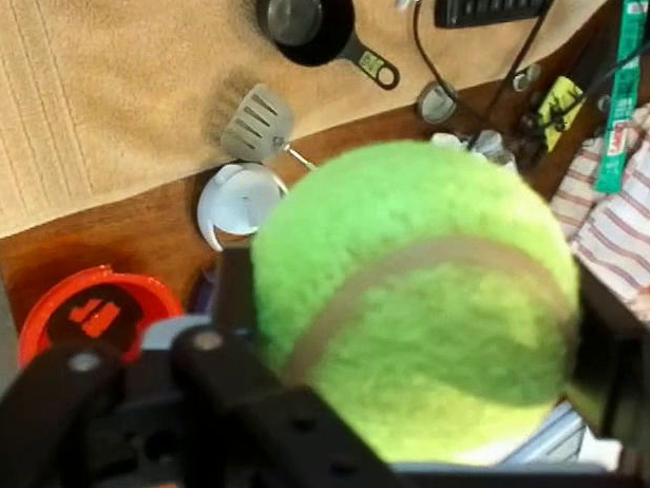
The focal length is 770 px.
Operator: How much is the distance from the surface at 379,364 to the black cup near 308,18 (inches)? No need to be exact.
Robot: 24 inches.
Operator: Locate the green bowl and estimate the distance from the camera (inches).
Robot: Not in view.
Operator: Point to the ball, then give the depth in inches.
Robot: 413,292, 5 inches
